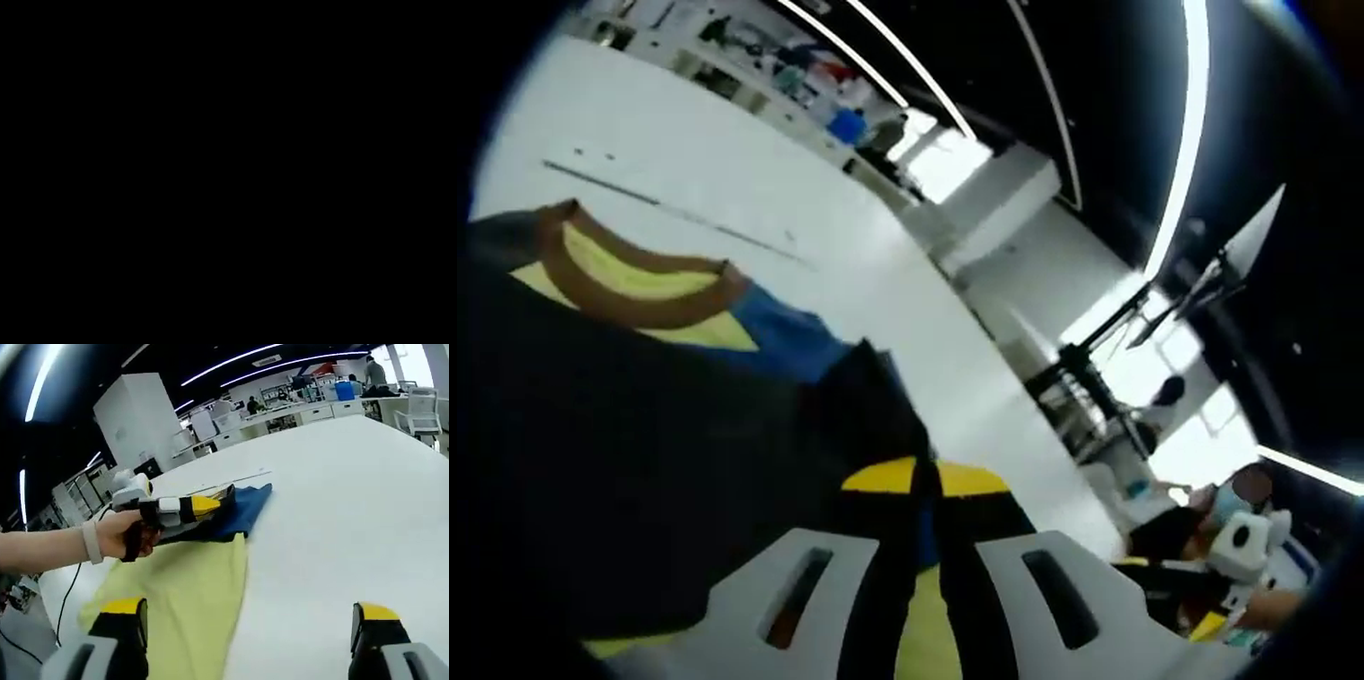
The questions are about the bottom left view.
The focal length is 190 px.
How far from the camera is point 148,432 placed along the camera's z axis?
2.583 m

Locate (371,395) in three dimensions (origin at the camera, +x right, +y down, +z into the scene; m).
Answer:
(1.746, -1.478, 1.471)

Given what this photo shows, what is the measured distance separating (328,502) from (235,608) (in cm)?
20.7

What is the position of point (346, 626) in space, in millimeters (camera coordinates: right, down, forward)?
(96, 95, 110)

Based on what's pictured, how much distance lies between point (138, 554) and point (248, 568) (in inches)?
7.15

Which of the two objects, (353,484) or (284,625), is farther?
(353,484)

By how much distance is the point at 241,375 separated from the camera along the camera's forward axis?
4.978 meters

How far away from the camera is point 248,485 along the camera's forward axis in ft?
1.490

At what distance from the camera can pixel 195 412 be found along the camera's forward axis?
7.559ft

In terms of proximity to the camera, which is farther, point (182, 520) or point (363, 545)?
point (182, 520)

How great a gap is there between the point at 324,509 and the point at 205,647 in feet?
0.782

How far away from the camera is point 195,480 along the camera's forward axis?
72.5 centimetres

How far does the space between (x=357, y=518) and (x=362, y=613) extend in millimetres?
174

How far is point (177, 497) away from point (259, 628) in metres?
0.203

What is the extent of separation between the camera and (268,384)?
16.593ft

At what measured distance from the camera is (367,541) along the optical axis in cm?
16.7

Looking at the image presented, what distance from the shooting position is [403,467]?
23.1 cm

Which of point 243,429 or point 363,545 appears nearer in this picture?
point 363,545

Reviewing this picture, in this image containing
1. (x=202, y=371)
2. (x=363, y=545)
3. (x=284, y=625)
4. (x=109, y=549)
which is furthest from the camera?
(x=202, y=371)

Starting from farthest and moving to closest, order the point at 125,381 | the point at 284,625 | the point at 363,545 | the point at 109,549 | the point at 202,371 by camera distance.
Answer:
the point at 202,371
the point at 125,381
the point at 109,549
the point at 363,545
the point at 284,625

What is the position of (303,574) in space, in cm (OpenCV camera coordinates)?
(8.2, 6.6, 17.8)

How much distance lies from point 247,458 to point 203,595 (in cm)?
56.1

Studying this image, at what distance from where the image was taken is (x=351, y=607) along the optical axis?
12.1 cm
